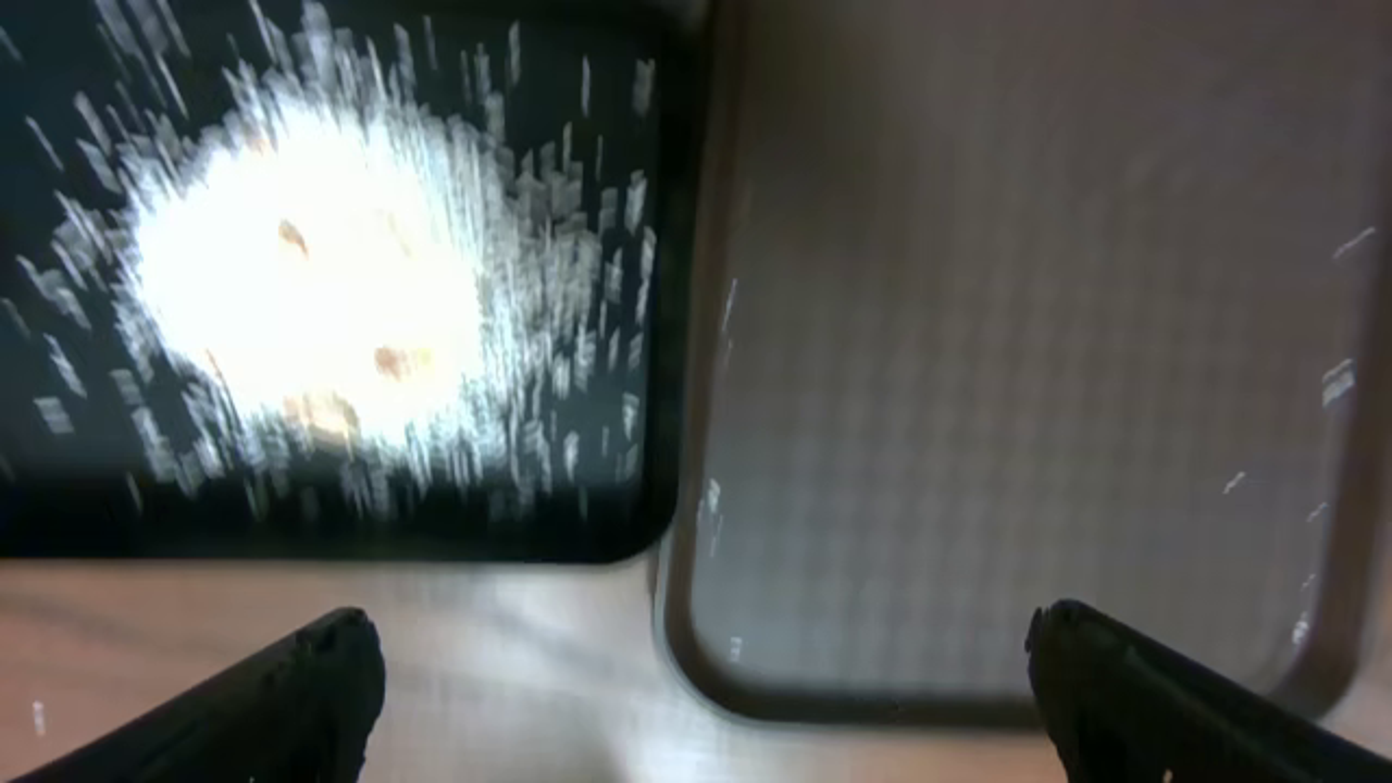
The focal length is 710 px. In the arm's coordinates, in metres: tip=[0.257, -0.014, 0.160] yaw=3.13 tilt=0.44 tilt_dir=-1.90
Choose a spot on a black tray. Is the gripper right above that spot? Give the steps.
Black tray: at (590, 512)
Where the gripper would land: (634, 466)
Offset right in the picture ≈ -0.016 m
Offset up in the picture ≈ -0.016 m
Picture right, in the arm's axes = (cos(yaw), sin(yaw)) = (cos(3.13), sin(3.13)) = (-1.000, 0.012)
Picture up, in the arm's axes = (-sin(yaw), cos(yaw)) = (-0.012, -1.000)
Move = offset right × picture right + offset up × picture up = -0.016 × (-1.000, 0.012) + (-0.016) × (-0.012, -1.000) = (0.016, 0.016) m
Target = tip + move = (0.257, -0.014) + (0.016, 0.016) = (0.273, 0.002) m
Distance to move = √(0.016² + 0.016²) = 0.023 m
Lined up (within 0.02 m)? 0.023 ≥ 0.02, so no
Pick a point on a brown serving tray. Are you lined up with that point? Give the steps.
Brown serving tray: at (1023, 327)
Where the gripper would land: (634, 466)
Offset right in the picture ≈ 0.150 m
Offset up in the picture ≈ 0.054 m
Picture right, in the arm's axes = (cos(yaw), sin(yaw)) = (cos(3.13), sin(3.13)) = (-1.000, 0.012)
Picture up, in the arm's axes = (-sin(yaw), cos(yaw)) = (-0.012, -1.000)
Move = offset right × picture right + offset up × picture up = 0.150 × (-1.000, 0.012) + 0.054 × (-0.012, -1.000) = (-0.151, -0.052) m
Target = tip + move = (0.257, -0.014) + (-0.151, -0.052) = (0.106, -0.066) m
Distance to move = √((-0.151)² + (-0.052)²) = 0.160 m
Lined up (within 0.02 m)? 0.160 ≥ 0.02, so no
